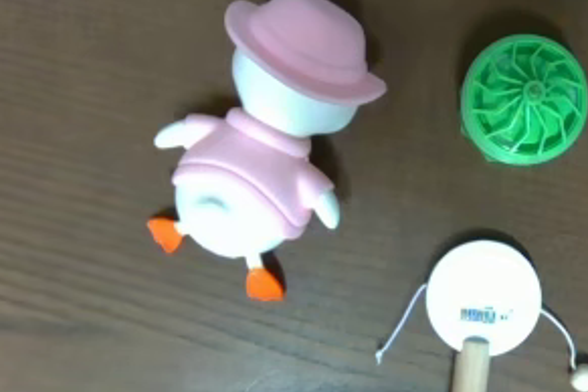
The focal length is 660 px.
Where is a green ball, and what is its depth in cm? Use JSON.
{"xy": [524, 100], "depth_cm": 25.6}
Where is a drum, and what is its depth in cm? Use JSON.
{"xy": [475, 326], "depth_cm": 28.1}
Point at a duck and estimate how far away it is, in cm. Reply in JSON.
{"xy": [259, 176], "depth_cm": 24.4}
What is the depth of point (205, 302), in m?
0.291
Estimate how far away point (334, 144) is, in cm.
28.7
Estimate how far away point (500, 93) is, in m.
0.259
